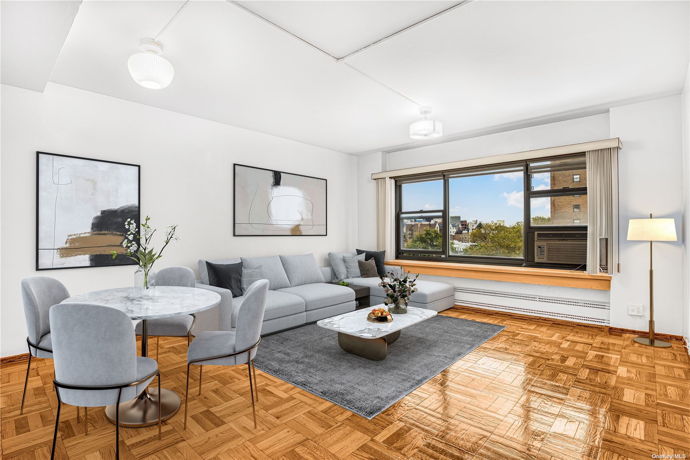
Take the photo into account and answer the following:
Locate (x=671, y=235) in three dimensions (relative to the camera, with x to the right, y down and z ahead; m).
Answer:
(3.47, 0.06, 3.68)

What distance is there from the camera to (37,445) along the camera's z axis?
202cm

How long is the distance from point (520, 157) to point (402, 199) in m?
2.26

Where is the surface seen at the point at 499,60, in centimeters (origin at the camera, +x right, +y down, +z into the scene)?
(137, -151, 308)

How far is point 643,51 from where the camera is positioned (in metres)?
2.95

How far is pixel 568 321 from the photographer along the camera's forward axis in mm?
4699

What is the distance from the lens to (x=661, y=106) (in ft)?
13.1

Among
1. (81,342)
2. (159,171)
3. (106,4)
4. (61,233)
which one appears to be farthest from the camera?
(159,171)

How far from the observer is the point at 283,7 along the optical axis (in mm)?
2322

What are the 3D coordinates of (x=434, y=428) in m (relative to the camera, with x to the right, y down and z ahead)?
(0.57, 1.27, 2.21)

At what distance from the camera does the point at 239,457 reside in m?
1.94

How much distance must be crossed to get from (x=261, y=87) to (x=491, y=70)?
229cm

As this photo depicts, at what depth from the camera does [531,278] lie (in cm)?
485

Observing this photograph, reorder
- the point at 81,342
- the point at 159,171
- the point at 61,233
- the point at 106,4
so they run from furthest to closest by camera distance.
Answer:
the point at 159,171 > the point at 61,233 > the point at 106,4 > the point at 81,342

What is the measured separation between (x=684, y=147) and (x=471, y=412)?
12.4 ft

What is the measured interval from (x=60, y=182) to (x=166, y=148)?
3.81 feet

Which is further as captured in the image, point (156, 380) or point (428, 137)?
point (428, 137)

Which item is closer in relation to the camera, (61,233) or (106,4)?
(106,4)

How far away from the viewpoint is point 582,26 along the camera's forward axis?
2.57 metres

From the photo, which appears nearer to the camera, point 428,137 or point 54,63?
point 54,63

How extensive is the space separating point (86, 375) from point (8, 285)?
2454 mm

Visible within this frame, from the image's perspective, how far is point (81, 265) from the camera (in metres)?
3.62

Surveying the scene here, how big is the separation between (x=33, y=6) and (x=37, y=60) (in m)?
0.87
